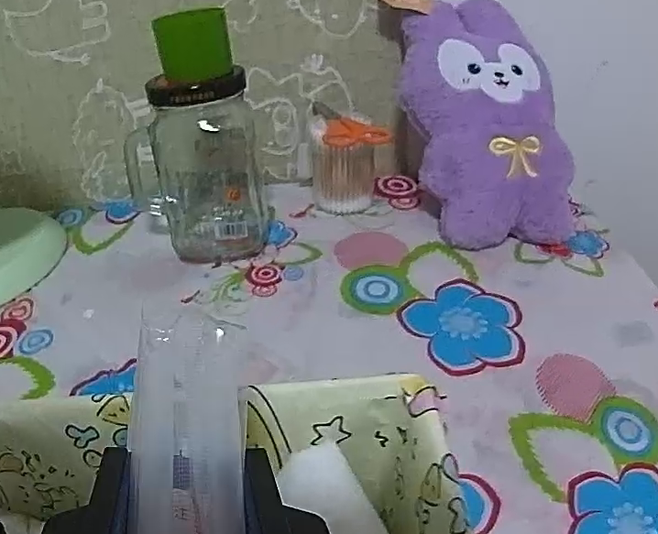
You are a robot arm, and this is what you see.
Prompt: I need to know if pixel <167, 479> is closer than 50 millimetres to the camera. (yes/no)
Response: no

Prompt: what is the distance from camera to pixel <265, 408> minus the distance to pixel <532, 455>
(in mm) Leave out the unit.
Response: -92

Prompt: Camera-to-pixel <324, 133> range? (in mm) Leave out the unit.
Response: 443

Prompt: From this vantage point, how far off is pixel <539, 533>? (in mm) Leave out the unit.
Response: 231

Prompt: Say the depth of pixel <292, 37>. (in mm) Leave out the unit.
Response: 485

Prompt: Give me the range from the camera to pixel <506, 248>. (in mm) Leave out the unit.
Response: 438

